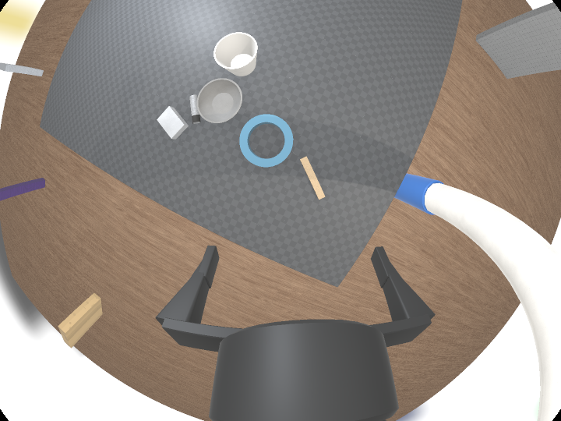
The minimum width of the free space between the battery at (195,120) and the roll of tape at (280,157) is 101 mm.
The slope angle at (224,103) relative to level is 0 deg.
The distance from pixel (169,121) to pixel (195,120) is 65 mm.
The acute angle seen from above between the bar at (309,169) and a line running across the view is 64 deg.
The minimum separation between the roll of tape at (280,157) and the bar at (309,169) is 25 mm.
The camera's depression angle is 75 deg.
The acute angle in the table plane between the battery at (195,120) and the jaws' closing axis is 81 deg.
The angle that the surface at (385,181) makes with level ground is 0 deg.
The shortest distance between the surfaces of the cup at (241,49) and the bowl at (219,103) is 16 mm.
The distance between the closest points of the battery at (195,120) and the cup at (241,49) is 88 mm.
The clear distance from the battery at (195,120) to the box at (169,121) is 15 mm.
